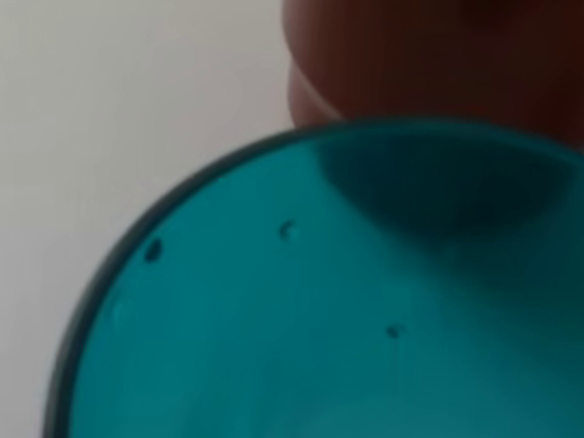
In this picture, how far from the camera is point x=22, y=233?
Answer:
It's roughly 8.6 inches from the lens.
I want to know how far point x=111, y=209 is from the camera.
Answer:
The depth is 8.9 inches.
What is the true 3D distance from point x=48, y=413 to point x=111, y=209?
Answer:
Straight line: 1.9 inches.
